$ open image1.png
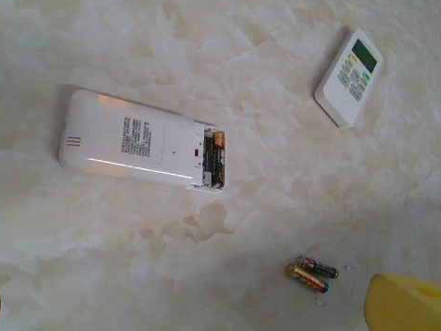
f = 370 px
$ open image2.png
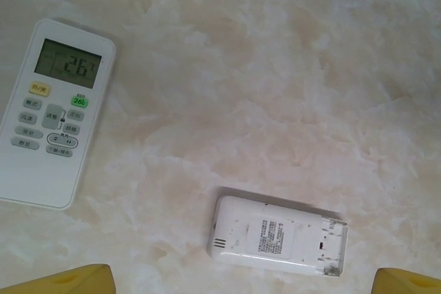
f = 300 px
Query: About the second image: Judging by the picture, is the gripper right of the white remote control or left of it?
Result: right
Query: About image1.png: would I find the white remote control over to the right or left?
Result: right
